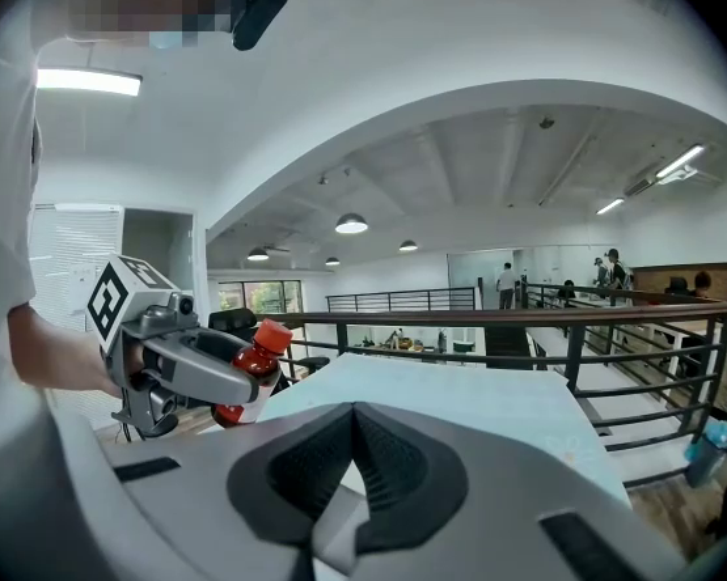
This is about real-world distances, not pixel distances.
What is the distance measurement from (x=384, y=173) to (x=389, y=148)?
76.1 cm

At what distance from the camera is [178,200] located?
191.1cm

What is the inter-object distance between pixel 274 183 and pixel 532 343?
633.3cm

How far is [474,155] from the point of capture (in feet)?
10.866

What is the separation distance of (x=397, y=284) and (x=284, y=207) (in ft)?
14.220

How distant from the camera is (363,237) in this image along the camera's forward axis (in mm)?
7053

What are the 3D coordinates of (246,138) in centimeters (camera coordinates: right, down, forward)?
(-130.0, -177.5, 175.3)

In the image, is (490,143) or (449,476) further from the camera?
(490,143)

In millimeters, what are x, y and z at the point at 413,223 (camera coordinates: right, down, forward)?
(1669, -2261, 6409)

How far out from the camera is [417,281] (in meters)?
6.645

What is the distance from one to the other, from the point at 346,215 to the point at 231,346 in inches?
122.86

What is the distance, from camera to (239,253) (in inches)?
194.05

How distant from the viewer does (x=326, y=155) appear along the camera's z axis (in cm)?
130.5

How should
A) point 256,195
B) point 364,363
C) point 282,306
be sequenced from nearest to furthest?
point 364,363 < point 256,195 < point 282,306

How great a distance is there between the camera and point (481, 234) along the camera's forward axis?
5663 millimetres

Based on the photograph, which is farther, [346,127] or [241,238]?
[241,238]

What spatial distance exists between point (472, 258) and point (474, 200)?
1869 millimetres

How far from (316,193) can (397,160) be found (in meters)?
1.947

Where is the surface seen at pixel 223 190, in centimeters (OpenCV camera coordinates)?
(-169.0, -125.5, 197.0)

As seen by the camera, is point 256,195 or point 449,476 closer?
point 449,476

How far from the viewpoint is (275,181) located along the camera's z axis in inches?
60.24

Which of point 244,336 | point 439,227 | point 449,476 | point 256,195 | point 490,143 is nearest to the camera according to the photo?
point 449,476

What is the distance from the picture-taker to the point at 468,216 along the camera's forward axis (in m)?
5.719
